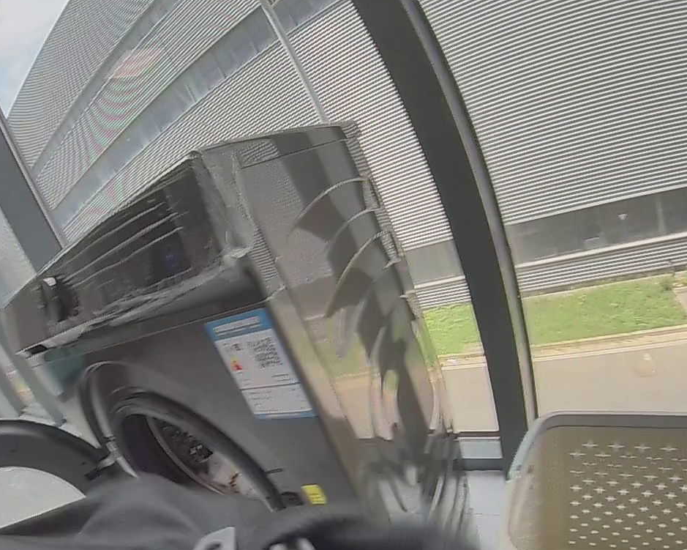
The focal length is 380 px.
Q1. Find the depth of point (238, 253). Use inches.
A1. 10.4

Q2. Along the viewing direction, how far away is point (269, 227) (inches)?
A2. 11.6

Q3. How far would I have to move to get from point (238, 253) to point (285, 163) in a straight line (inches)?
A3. 4.5

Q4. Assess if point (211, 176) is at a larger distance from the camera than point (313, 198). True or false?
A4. False.

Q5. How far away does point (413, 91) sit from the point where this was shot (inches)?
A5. 20.1

